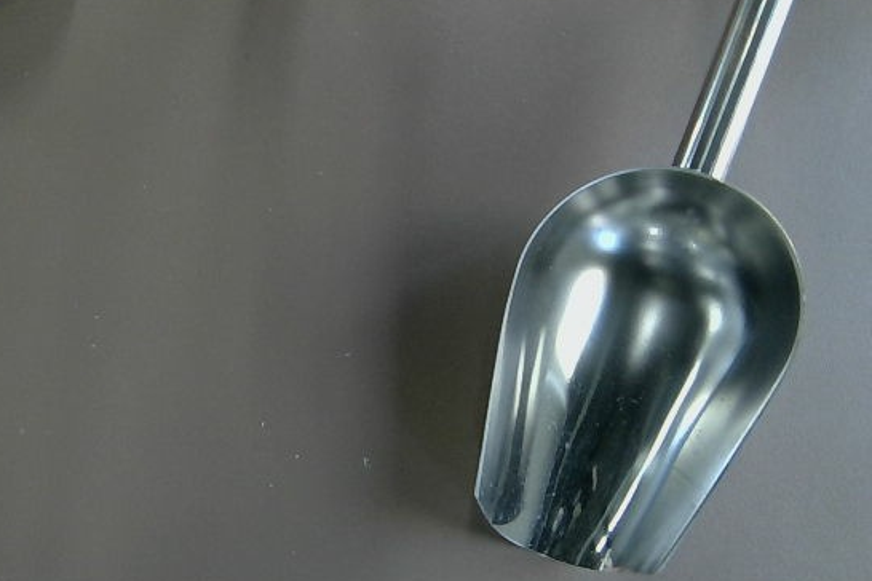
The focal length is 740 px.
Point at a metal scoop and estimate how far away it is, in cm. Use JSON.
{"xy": [654, 307], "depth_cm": 27.1}
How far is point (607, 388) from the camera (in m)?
0.269
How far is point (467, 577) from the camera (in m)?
0.281
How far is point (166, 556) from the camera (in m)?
0.289
